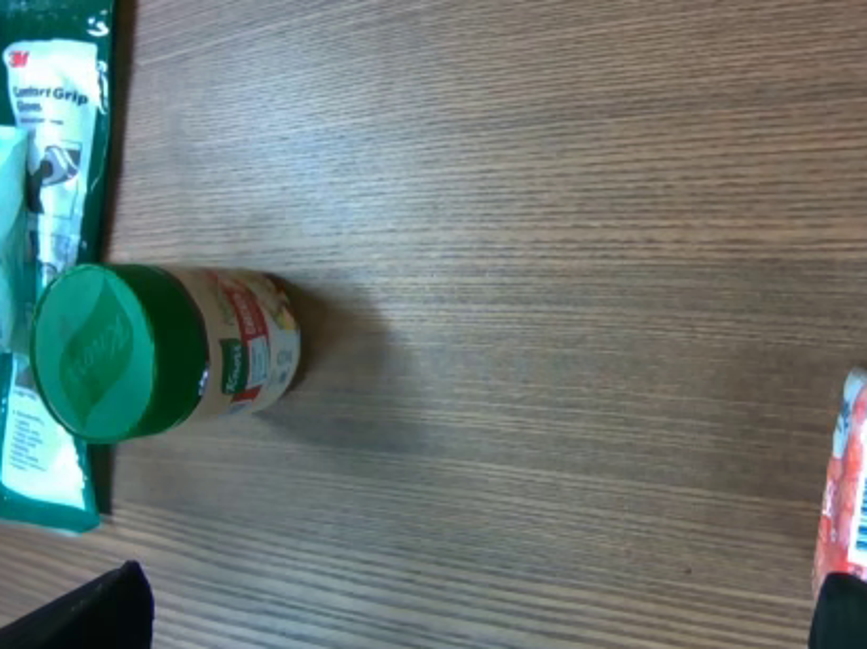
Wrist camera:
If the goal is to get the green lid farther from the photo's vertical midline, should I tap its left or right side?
right
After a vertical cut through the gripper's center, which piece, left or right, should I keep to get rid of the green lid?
right
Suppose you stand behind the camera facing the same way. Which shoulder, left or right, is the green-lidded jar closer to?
left
